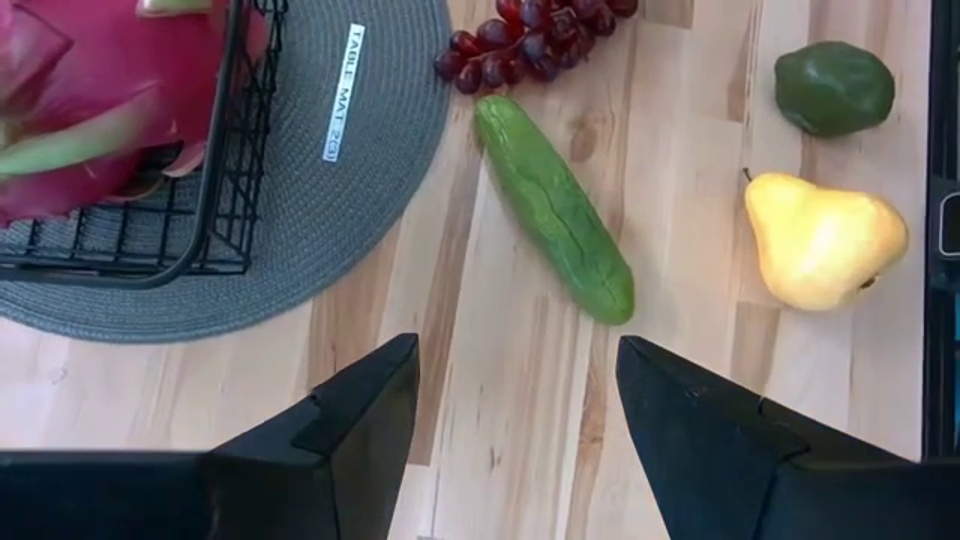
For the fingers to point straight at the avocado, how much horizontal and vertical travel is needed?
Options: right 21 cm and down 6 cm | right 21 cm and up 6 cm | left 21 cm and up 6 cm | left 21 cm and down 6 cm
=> right 21 cm and up 6 cm
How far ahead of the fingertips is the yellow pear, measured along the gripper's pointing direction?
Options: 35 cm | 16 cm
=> 16 cm
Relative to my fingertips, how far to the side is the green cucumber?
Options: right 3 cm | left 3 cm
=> right 3 cm
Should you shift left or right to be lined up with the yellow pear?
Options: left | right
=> right
